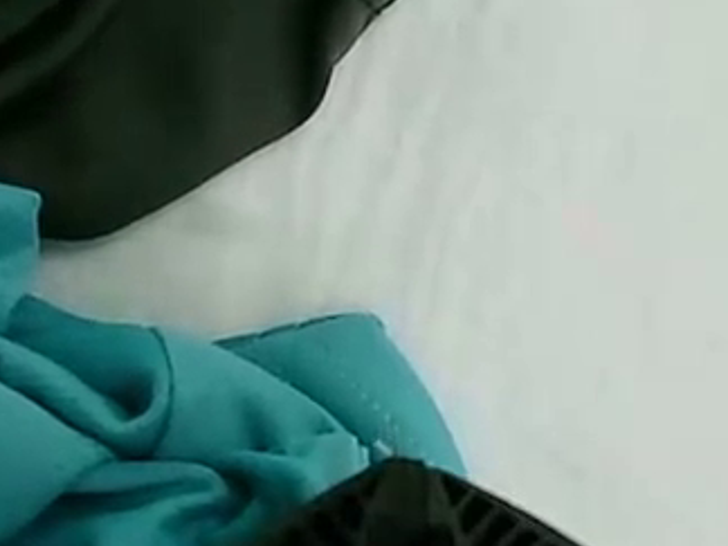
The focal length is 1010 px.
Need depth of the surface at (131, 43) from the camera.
16.0 cm
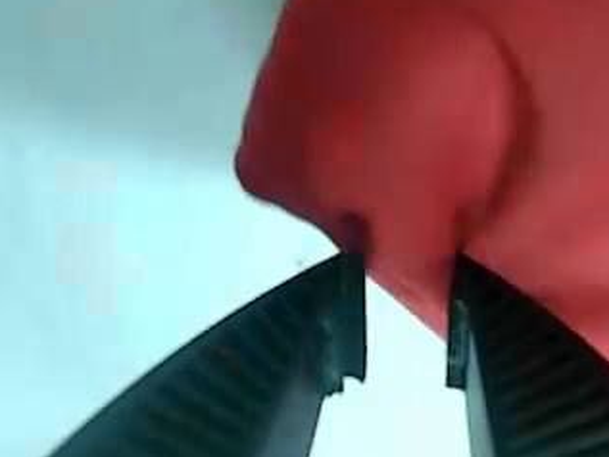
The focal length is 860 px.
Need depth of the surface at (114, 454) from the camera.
9.5 cm
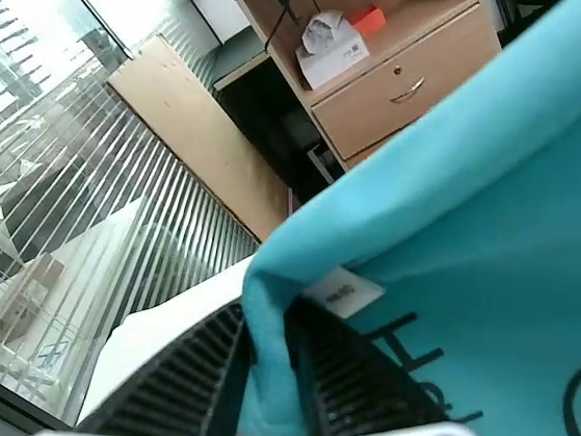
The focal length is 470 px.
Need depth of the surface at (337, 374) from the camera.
9.5 cm
